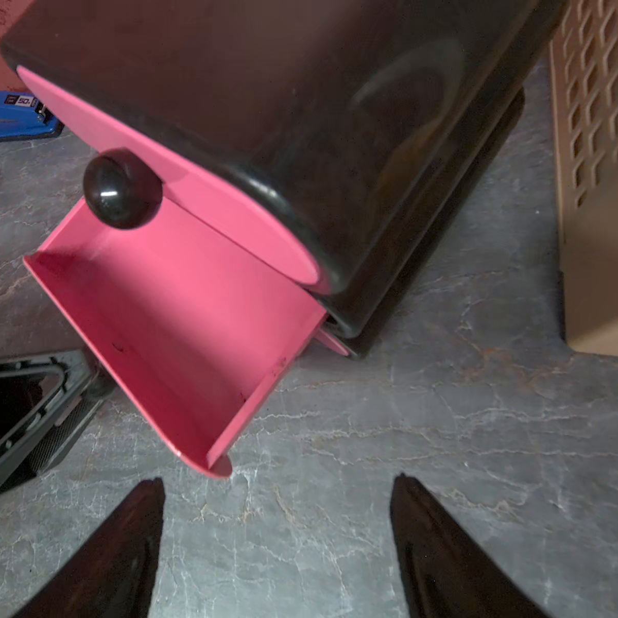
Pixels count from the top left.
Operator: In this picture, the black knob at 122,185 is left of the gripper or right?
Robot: With respect to the fingers, the black knob at 122,185 is located on the left.
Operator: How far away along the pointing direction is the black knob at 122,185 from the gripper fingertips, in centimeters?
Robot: The axial distance from the jaws to the black knob at 122,185 is 7.6 centimeters.
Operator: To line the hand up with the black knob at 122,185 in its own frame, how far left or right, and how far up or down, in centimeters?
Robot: The alignment correction needed for the black knob at 122,185 in the tool frame is 5.9 centimeters to the left and 6.6 centimeters up.
